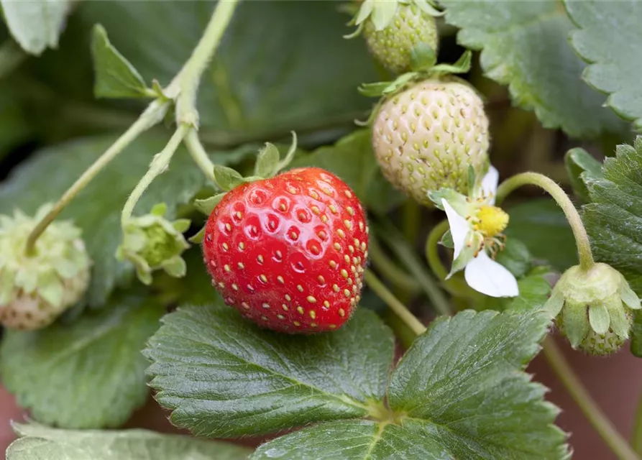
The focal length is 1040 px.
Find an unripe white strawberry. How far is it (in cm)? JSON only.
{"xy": [431, 138], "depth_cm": 18.9}
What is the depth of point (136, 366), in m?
0.23
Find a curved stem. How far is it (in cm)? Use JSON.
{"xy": [98, 165], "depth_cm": 19.8}
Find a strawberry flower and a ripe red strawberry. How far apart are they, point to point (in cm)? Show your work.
Strawberry flower: pixel (477, 236), depth ≈ 19.2 cm
Ripe red strawberry: pixel (289, 251), depth ≈ 18.1 cm
Difference in the image plane ≈ 3.5 cm
Depth difference = 19.2 − 18.1 = 1.1 cm
Straight-line distance = √(difference in the image plane² + depth difference²) = √(3.5² + 1.1²) = 3.7 cm
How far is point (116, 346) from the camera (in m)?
0.24
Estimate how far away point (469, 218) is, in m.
0.19
